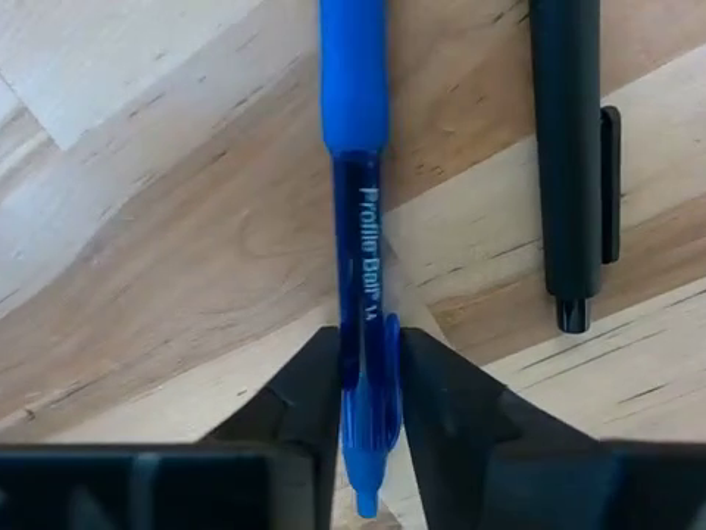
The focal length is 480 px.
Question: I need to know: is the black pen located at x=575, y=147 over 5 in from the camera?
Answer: No

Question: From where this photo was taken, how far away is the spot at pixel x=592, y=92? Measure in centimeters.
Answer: Roughly 7.7 cm

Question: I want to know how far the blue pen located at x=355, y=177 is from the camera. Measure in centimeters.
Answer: Roughly 8.3 cm

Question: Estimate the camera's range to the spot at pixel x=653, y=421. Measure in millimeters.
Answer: Roughly 108 mm

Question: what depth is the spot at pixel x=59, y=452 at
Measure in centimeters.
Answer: Roughly 3.4 cm

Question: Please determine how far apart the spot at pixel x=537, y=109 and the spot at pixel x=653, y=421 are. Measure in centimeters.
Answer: Roughly 7.6 cm

